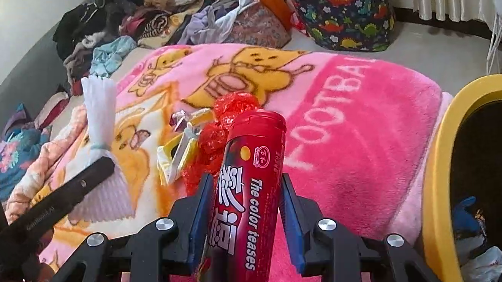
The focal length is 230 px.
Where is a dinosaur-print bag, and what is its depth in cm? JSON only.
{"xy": [346, 18], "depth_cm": 94.7}
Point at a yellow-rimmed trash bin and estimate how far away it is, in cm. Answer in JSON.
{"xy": [437, 177], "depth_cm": 11.7}
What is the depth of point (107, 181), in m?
0.17
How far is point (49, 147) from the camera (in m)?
0.57
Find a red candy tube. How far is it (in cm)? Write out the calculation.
Pixel: (247, 196)
Edge pixels: (215, 196), (278, 209)
Size in the image = √((278 - 215)² + (209 - 196)²) = 64 px
True size ≈ 2.9 cm
Depth = focal length × true size / size in the image = 230 × 2.9 / 64 = 10.4 cm
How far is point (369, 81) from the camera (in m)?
0.26
